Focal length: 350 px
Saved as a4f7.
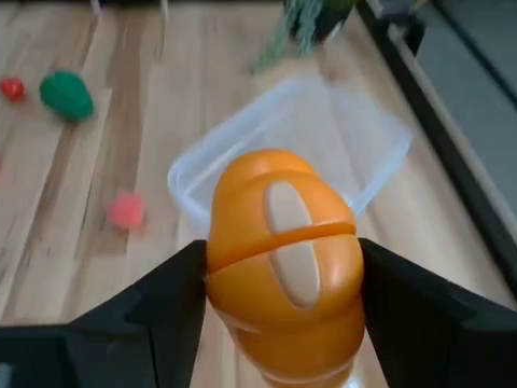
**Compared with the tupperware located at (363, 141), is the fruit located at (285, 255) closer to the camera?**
Yep

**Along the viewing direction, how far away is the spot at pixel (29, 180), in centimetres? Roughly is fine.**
33

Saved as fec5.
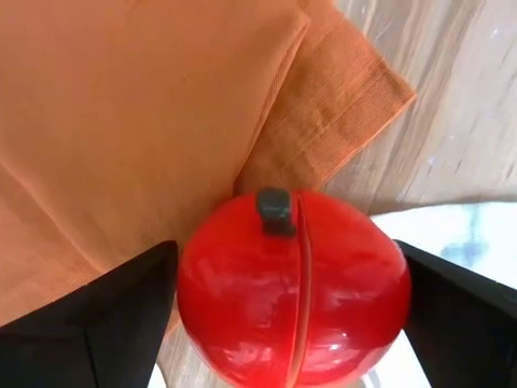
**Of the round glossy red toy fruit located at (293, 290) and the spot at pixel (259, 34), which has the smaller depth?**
round glossy red toy fruit located at (293, 290)

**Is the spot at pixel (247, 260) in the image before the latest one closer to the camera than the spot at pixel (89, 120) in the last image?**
Yep

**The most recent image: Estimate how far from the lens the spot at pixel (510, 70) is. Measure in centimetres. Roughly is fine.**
11

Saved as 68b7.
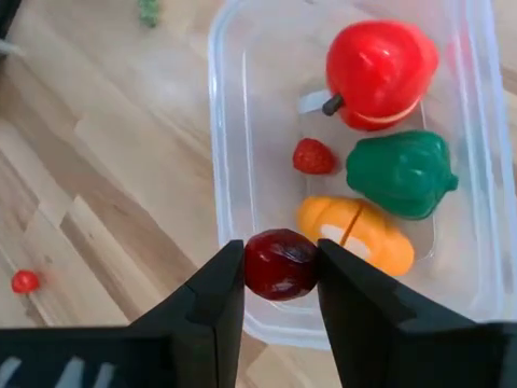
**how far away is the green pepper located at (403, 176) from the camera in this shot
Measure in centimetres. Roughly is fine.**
18

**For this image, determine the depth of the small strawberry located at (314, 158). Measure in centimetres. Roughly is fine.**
22

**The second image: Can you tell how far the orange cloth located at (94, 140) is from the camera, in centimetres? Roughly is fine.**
12

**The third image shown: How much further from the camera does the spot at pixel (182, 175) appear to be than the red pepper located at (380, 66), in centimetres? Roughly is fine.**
11

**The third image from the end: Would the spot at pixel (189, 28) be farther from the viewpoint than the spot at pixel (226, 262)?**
Yep

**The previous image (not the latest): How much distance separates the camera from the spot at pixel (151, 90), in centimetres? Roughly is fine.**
12

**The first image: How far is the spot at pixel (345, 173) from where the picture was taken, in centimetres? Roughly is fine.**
36

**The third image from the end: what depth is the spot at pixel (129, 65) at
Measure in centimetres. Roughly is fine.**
45

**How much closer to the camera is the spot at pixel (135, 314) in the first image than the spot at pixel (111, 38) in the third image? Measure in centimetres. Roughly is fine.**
26

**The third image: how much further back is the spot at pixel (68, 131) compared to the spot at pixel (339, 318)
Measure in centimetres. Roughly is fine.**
26

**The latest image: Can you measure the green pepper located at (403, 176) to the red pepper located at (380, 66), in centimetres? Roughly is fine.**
6

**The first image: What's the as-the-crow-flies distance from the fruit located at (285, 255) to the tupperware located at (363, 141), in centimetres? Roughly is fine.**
34

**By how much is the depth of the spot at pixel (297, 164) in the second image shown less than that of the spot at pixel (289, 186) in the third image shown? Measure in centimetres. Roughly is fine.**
14

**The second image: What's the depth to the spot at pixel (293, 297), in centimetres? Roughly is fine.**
7

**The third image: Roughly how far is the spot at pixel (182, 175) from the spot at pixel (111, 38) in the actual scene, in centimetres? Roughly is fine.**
16

